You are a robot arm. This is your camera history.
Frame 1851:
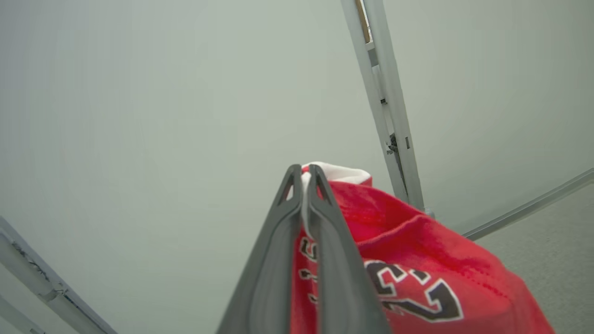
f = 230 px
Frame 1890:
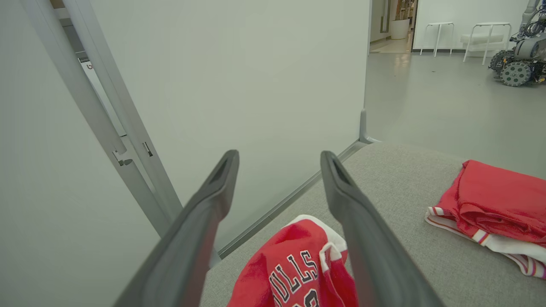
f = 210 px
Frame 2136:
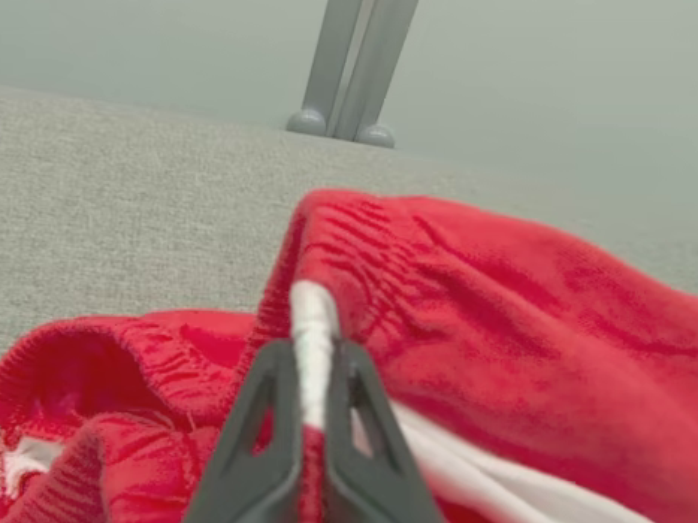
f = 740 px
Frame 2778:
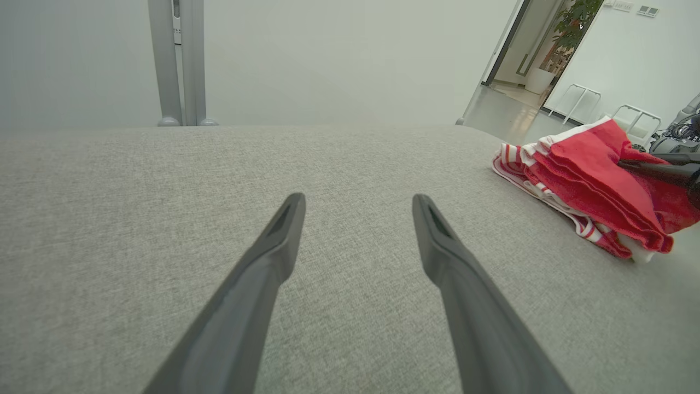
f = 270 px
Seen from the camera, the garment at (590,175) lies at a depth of 27 cm.
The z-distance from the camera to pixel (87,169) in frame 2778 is 17 cm.
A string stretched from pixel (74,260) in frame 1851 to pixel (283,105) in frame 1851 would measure 73 cm.
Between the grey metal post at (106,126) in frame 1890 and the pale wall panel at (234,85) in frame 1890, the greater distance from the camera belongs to the pale wall panel.
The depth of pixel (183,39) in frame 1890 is 43 cm.
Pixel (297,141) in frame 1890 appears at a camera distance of 78 cm.
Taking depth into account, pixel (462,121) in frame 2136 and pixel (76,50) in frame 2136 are 38 cm apart.
